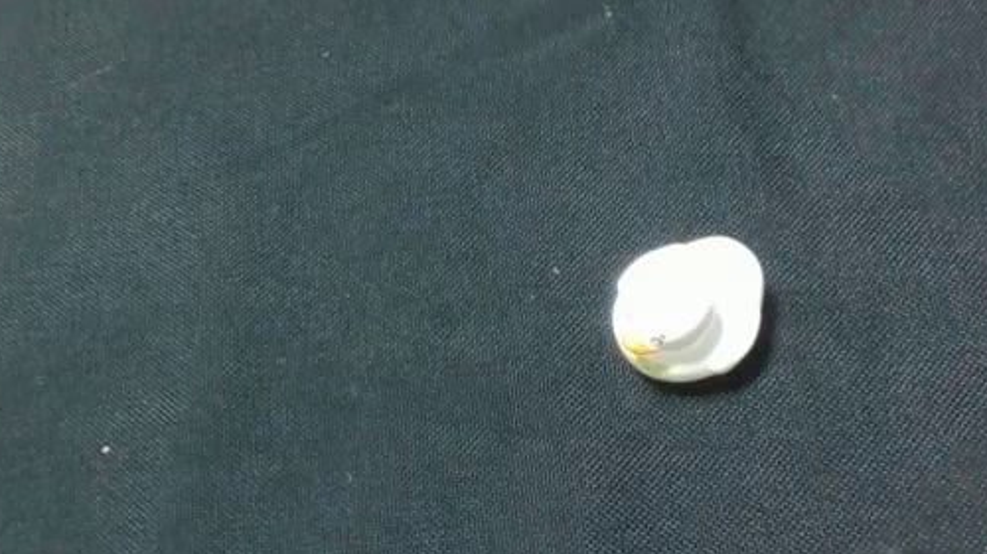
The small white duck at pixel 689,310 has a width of 1.9 inches.
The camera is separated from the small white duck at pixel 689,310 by 14.2 inches.
